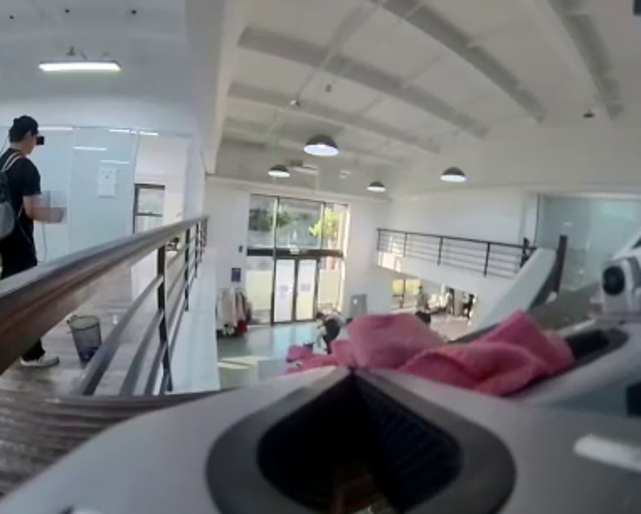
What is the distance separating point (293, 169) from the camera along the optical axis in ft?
21.901

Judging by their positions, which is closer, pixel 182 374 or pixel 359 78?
pixel 182 374

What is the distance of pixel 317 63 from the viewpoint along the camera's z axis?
10.527 ft

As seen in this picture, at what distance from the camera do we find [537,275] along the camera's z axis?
10.816 ft

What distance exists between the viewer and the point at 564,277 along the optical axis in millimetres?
4601

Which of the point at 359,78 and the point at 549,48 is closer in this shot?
the point at 549,48

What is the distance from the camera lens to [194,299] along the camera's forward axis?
2729 millimetres

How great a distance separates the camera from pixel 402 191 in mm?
7267

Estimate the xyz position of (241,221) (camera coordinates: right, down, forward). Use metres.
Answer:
(-2.286, -1.003, 7.124)

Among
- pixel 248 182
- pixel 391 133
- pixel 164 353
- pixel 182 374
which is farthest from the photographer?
pixel 248 182

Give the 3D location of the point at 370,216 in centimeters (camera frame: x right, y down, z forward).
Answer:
(162.8, -131.2, 796.0)

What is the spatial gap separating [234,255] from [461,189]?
6.474 metres

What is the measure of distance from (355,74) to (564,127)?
4361 millimetres

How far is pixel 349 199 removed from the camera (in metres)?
7.736

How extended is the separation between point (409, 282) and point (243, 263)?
5.288 metres

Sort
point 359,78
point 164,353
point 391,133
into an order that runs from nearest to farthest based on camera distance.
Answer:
point 164,353 → point 359,78 → point 391,133

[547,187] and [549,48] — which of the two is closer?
[549,48]

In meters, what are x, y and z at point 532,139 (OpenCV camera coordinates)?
(4.486, -2.486, 3.969)

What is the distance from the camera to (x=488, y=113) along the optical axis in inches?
164.72

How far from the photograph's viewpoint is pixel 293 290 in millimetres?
8069

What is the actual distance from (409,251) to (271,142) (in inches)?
200.45

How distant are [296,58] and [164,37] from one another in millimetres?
1971

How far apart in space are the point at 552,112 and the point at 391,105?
338.1 cm
